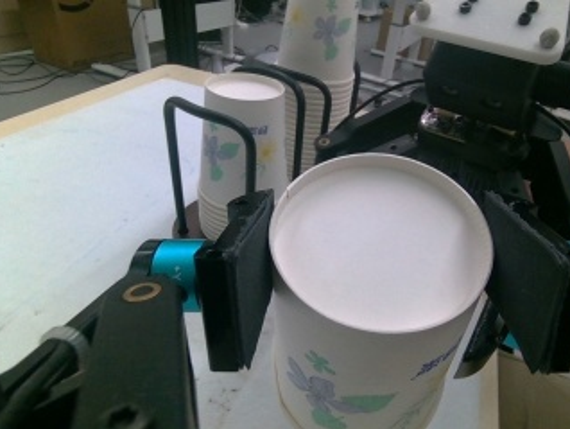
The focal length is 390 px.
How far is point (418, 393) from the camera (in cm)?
9.1
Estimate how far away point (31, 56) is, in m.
2.208
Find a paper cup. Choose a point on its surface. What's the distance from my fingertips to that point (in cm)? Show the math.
Where the fingertips would meet: at (375, 241), depth ~ 11.4 cm
Paper cup: at (380, 234), depth ~ 9.0 cm
Forward = object depth - fingertip depth = 9.0 - 11.4 = -2.4 cm
Right of the fingertips ~ -0.1 cm
Down from the fingertips ~ -0.3 cm
Straight-line distance = sqrt(forward**2 + right**2 + down**2) = sqrt((-2.4)**2 + (-0.1)**2 + (-0.3)**2) = 2.4 cm
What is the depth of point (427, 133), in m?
0.178
